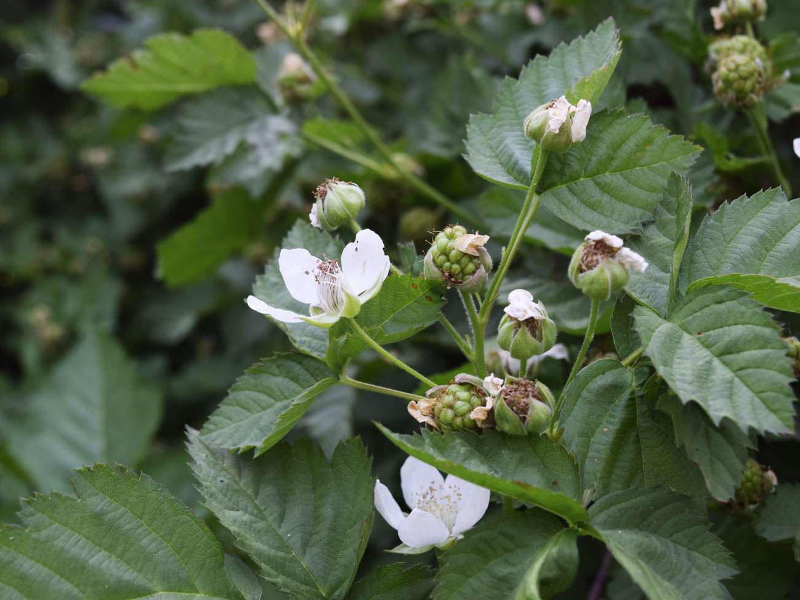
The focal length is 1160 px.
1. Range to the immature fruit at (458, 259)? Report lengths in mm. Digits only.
225
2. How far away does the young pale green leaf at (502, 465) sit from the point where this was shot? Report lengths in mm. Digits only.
212
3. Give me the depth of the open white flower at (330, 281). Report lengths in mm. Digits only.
229
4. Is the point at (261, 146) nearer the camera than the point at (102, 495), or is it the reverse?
point at (102, 495)
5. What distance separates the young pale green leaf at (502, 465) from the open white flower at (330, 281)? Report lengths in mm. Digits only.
49
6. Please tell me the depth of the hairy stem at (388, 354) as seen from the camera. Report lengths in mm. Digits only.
228
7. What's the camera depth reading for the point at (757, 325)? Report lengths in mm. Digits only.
206
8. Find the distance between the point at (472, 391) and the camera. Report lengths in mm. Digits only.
219
